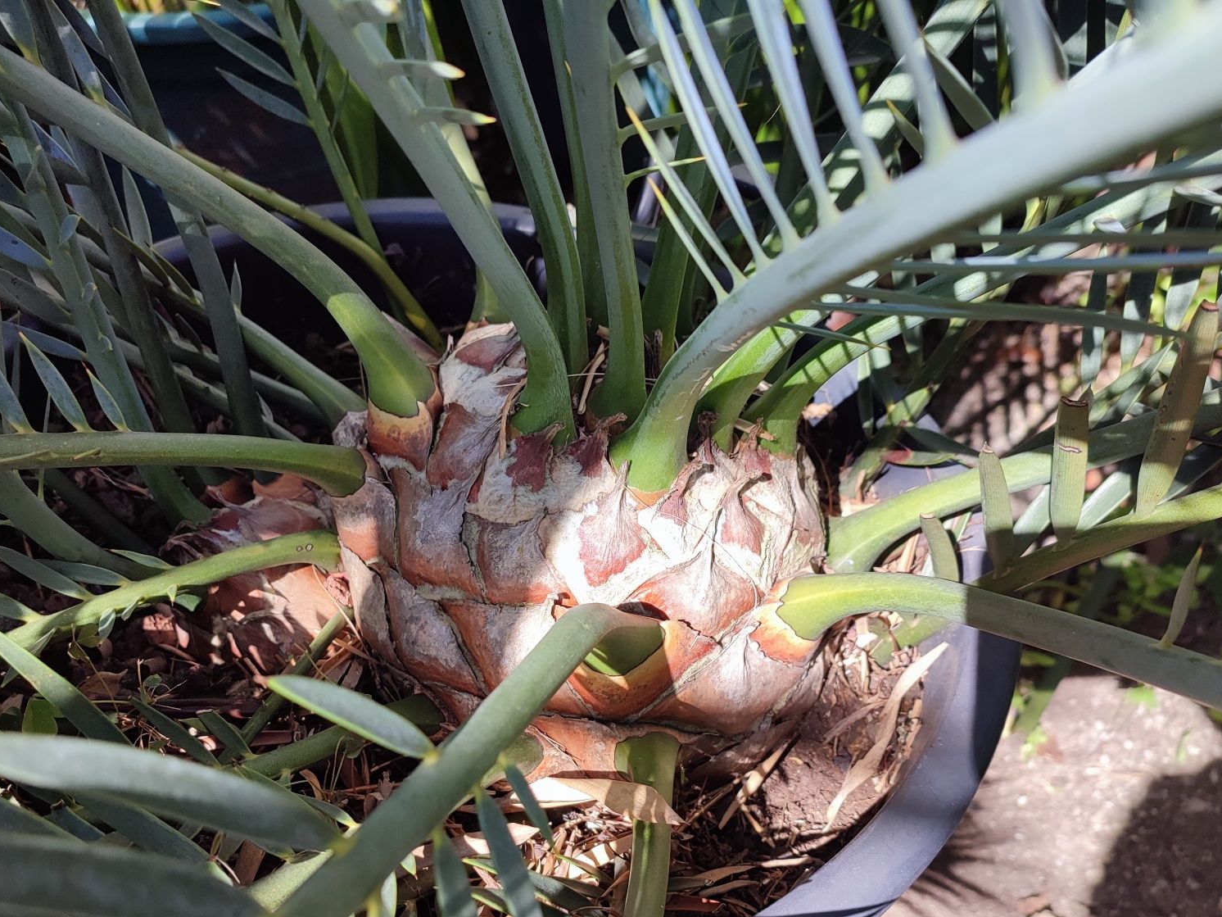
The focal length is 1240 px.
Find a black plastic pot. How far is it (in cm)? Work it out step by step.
Position in the image: (948, 683)
Endpoints: (219, 233), (940, 847)
Apparent span = √((940 - 219)² + (847 - 233)²) = 947 px
True span ≈ 42.0 cm
Distance = focal length · true span / apparent span = 1240 · 42.0 / 947 = 55.0 cm
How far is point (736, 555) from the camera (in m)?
0.527
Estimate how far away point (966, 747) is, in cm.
55.3
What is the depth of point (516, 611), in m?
0.523
